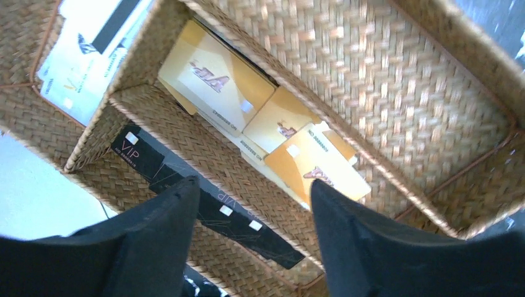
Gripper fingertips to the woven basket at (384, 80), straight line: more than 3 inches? Yes
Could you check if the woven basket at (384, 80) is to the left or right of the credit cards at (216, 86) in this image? Right
